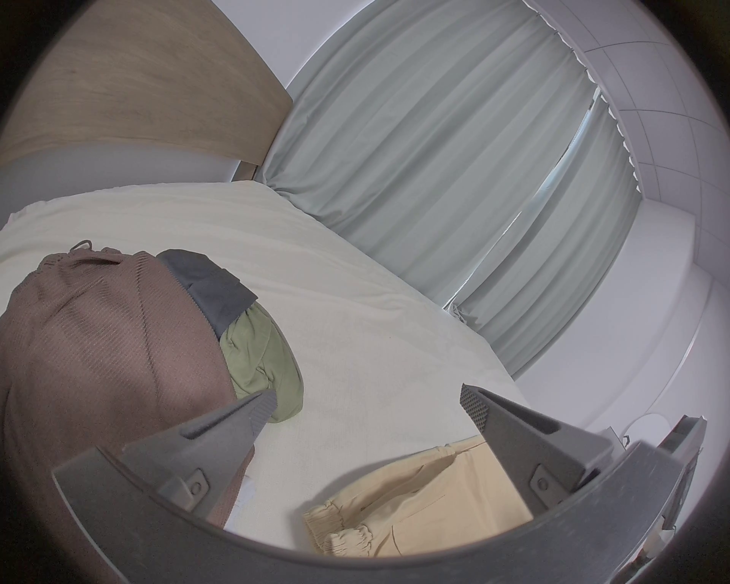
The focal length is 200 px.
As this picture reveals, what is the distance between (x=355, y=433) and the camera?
0.752ft

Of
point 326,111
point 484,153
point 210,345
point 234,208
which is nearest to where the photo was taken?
point 210,345

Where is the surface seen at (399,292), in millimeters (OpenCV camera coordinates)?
(163, 0, 916)

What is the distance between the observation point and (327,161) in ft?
2.950

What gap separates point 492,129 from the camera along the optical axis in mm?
795

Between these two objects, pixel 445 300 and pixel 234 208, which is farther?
pixel 445 300

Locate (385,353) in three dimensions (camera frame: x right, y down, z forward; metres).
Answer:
(0.045, 0.136, 0.426)

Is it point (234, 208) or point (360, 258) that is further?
point (360, 258)

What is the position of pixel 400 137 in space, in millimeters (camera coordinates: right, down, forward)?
(187, -805, 853)

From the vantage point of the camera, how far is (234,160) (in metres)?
0.706

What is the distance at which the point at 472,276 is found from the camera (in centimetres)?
124.0

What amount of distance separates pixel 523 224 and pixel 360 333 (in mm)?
1333

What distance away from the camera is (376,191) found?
3.324ft

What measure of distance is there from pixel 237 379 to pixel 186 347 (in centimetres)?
6.0

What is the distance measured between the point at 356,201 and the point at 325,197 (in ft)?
0.552

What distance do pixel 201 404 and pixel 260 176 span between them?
1.120 m

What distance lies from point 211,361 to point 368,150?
110.5 cm

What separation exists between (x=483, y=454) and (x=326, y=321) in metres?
0.452

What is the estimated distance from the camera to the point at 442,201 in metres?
1.008

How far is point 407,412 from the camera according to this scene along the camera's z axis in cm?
31.4

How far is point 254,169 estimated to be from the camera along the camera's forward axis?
33.44 inches

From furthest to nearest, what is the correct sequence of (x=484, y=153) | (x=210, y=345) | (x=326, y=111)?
1. (x=484, y=153)
2. (x=326, y=111)
3. (x=210, y=345)

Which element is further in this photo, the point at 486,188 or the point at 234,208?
the point at 486,188
